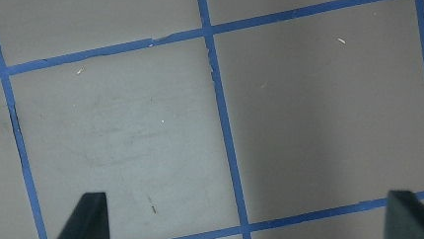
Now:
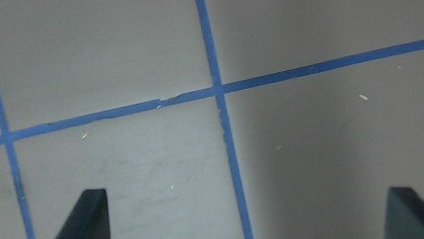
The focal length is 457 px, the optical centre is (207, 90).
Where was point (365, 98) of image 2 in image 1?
[343, 41]
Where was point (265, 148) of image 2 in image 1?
[250, 86]
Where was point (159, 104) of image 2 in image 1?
[151, 42]
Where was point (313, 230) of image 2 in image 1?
[292, 162]
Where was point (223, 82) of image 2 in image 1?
[212, 23]
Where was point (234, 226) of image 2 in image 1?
[219, 158]
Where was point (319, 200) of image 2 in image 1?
[299, 135]
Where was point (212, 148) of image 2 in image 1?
[200, 85]
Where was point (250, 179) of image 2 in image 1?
[236, 114]
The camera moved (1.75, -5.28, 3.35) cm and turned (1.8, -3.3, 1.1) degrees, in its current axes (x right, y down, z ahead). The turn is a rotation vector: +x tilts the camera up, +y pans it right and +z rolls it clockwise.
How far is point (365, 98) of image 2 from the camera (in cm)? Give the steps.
Same point in image 1: (343, 41)
Lens distortion: small
Without the rotation = (343, 41) rotated by (-1.8, 3.3, -1.1) degrees = (371, 52)
Parallax in y = 52 − 98 = -46 px
Pixels from centre = 52 − 90 = -38 px
Depth = (focal length × move down − pixels from centre × move ahead) ÷ parallax = (457 × (-5.28) − (-38) × 3.35) ÷ (-46) = (-2412.96 − (-127.3)) ÷ (-46) = -2285.66 ÷ (-46) = 49.7 cm
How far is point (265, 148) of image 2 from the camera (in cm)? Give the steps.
Same point in image 1: (250, 86)
Lens distortion: small
Without the rotation = (250, 86) rotated by (-1.8, 3.3, -1.1) degrees = (277, 99)
Parallax in y = 99 − 148 = -49 px
Pixels from centre = 99 − 90 = 9 px
Depth = (focal length × move down − pixels from centre × move ahead) ÷ parallax = (457 × (-5.28) − 9 × 3.35) ÷ (-49) = (-2412.96 − 30.15) ÷ (-49) = -2443.11 ÷ (-49) = 49.9 cm
